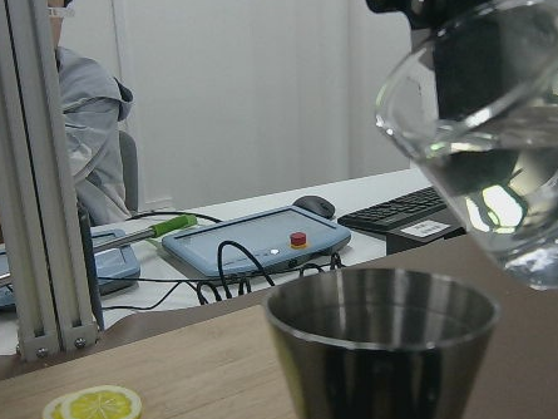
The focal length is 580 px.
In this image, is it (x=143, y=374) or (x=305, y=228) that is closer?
(x=143, y=374)

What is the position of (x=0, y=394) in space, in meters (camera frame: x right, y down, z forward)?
(-0.223, 0.149, 0.491)

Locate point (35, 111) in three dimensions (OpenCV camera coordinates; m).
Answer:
(-0.205, -0.084, 0.511)

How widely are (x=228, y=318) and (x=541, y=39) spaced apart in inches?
19.75

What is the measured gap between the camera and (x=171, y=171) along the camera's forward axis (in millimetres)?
2665

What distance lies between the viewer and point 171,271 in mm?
1025

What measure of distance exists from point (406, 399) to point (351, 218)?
3.269ft

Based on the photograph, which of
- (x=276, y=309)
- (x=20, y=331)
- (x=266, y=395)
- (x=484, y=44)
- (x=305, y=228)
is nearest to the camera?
(x=484, y=44)

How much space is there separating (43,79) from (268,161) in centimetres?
237.8

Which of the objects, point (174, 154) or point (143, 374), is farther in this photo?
point (174, 154)

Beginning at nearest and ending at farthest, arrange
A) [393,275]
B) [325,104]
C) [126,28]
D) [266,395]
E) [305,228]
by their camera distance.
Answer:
1. [393,275]
2. [266,395]
3. [305,228]
4. [126,28]
5. [325,104]

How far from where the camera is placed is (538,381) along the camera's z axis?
48.5cm

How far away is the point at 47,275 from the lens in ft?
1.799

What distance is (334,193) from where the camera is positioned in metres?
1.437

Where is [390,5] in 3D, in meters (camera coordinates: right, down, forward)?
(0.035, -0.063, 0.178)

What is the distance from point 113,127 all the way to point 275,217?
1.471ft

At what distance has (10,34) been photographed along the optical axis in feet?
1.611

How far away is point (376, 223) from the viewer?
113.6 centimetres

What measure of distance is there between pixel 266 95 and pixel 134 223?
5.420 ft

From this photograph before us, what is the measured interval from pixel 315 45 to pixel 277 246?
5.992 feet

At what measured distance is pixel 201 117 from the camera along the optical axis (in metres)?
2.669

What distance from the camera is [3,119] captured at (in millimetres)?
503
